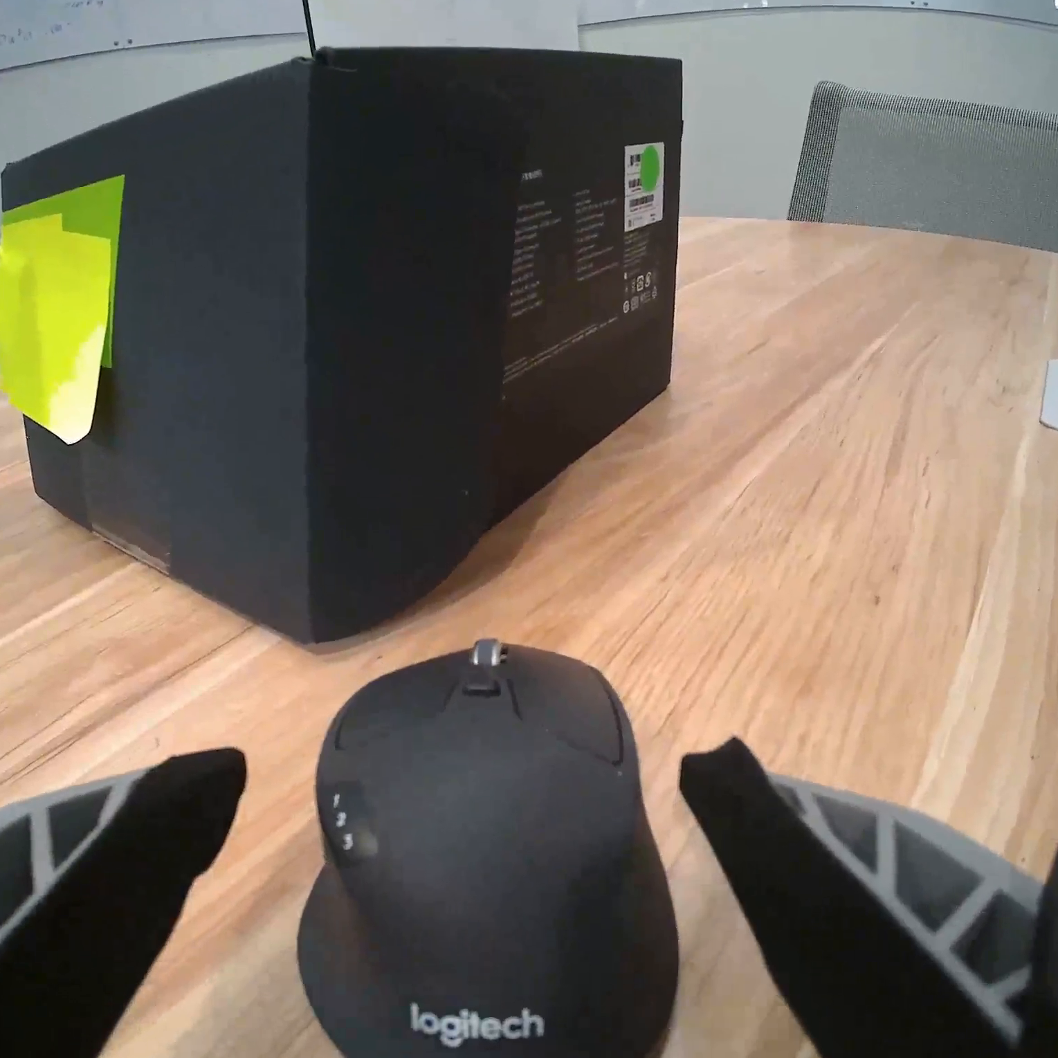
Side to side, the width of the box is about 151 millimeters.
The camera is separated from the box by 166 millimeters.
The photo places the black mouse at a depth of 98 millimeters.
